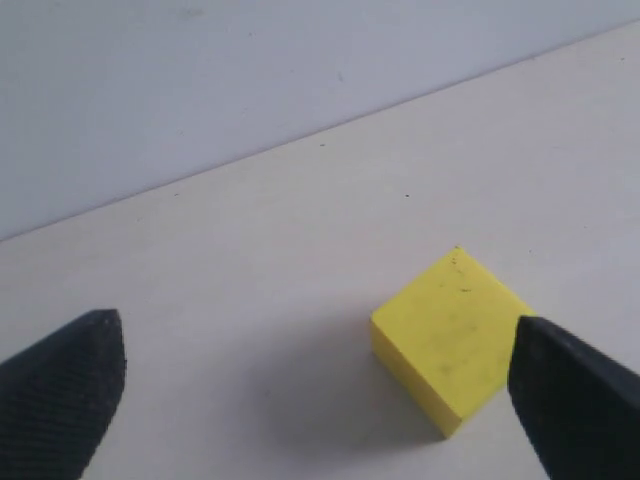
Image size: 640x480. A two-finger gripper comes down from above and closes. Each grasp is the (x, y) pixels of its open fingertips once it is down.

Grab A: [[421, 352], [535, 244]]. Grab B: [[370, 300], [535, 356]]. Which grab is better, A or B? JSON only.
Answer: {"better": "B", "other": "finger_hits_object"}

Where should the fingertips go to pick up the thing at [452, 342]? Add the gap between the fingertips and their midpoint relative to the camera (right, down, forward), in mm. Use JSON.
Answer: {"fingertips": [[372, 381], [534, 318]], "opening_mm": 87, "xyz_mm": [68, 65, 246]}

